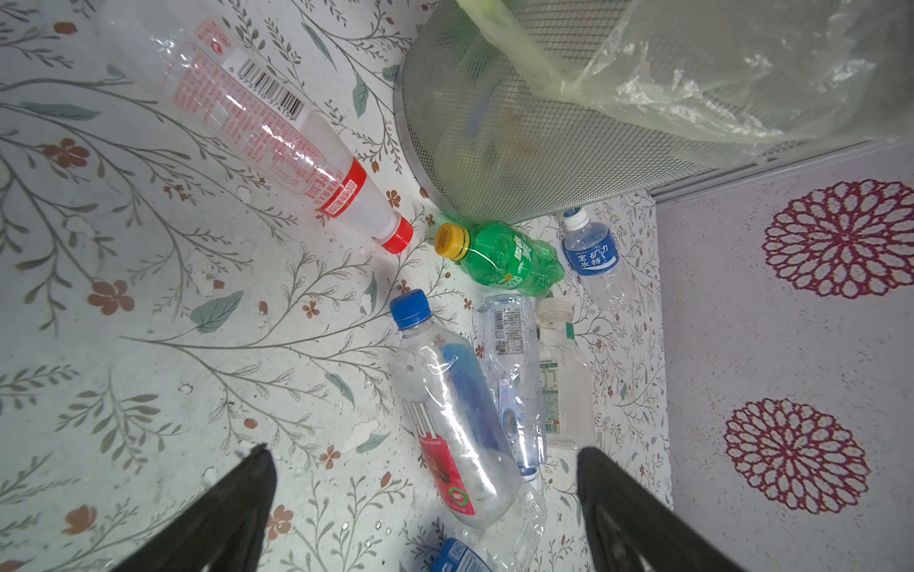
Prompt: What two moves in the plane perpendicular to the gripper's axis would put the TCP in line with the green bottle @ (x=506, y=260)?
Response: 6.9 cm right and 3.4 cm down

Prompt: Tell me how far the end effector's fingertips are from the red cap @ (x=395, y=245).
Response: about 19.2 cm

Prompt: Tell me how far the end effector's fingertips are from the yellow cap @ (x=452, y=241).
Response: about 21.3 cm

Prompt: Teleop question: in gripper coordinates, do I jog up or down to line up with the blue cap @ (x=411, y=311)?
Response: down

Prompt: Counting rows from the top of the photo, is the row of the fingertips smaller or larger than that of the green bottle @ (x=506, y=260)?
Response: larger

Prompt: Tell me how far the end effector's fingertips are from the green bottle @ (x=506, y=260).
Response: about 23.6 cm

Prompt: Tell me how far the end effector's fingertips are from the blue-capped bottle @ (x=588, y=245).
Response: about 42.5 cm

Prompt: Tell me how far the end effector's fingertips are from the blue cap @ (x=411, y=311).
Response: about 15.6 cm

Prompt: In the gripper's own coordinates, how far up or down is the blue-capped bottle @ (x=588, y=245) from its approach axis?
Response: 6.9 cm down

